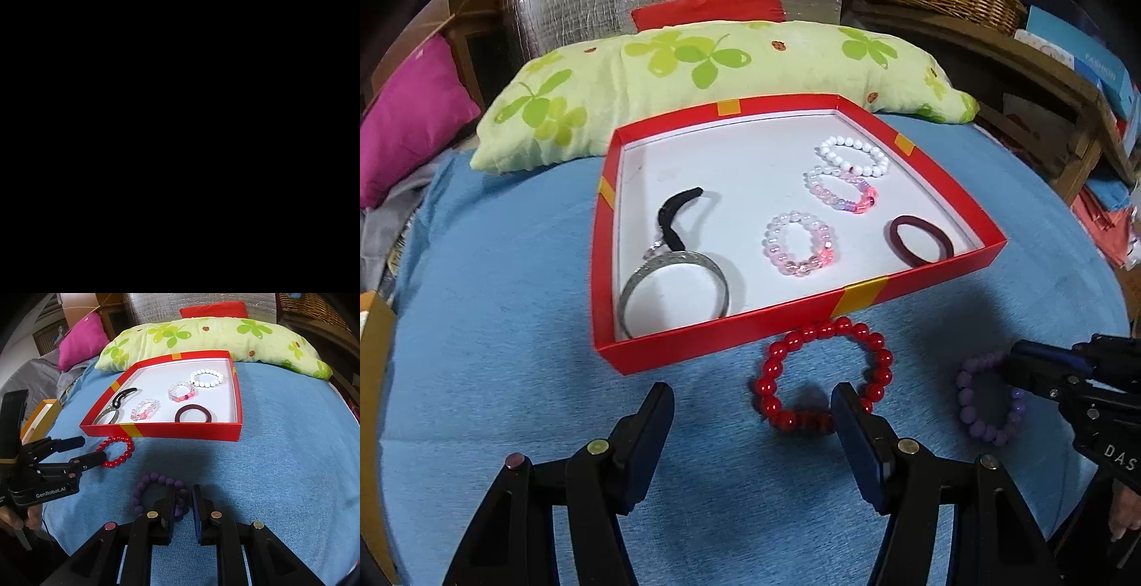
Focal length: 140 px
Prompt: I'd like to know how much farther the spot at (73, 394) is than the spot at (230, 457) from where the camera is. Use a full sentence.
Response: Relative to the spot at (230, 457), the spot at (73, 394) is further back by 29.4 cm.

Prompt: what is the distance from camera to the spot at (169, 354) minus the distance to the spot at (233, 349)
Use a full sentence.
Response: In this image, the spot at (169, 354) is behind the spot at (233, 349) by roughly 4.1 cm.

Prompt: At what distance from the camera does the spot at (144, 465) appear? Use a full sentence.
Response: From where the picture was taken, the spot at (144, 465) is about 15.9 cm away.

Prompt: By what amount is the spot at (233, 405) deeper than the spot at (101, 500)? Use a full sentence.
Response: The spot at (233, 405) is more remote from the camera than the spot at (101, 500) by 3.9 cm.

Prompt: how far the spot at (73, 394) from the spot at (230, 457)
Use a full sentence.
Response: Going straight from the spot at (73, 394) to the spot at (230, 457) covers 66.9 cm.

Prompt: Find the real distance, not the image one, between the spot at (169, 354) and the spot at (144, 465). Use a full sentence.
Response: The vector from the spot at (169, 354) to the spot at (144, 465) has a length of 31.2 cm.

